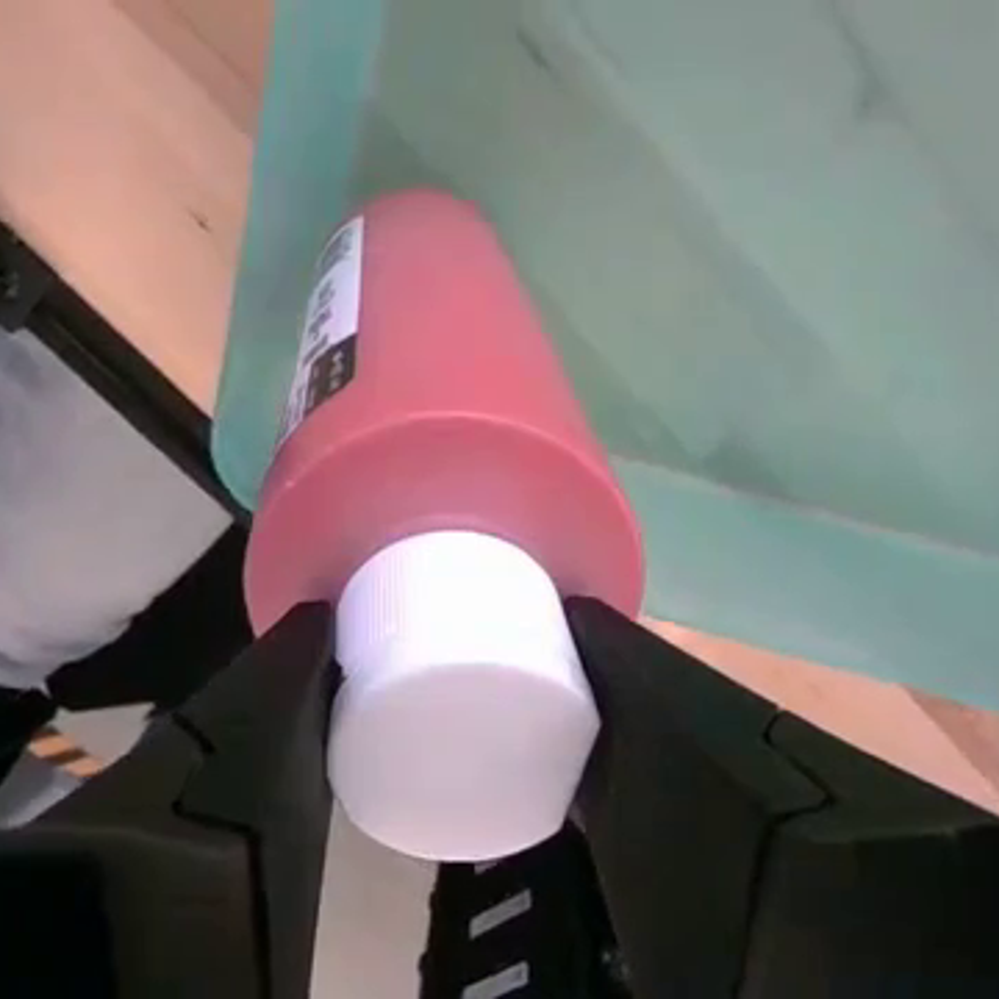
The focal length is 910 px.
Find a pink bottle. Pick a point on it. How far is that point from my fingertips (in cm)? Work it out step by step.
Where the fingertips would meet: pixel (467, 651), depth ~ 10.9 cm
Pink bottle: pixel (445, 514), depth ~ 10.6 cm
Ahead = object depth - fingertip depth = 10.6 - 10.9 = -0.3 cm
Right of the fingertips ~ -0.3 cm
Down from the fingertips ~ -1.6 cm
Total distance = sqrt(ahead**2 + right**2 + down**2) = sqrt((-0.3)**2 + (-0.3)**2 + (-1.6)**2) = 1.7 cm
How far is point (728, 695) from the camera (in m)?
0.079
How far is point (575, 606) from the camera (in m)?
0.105
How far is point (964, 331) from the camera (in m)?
0.225
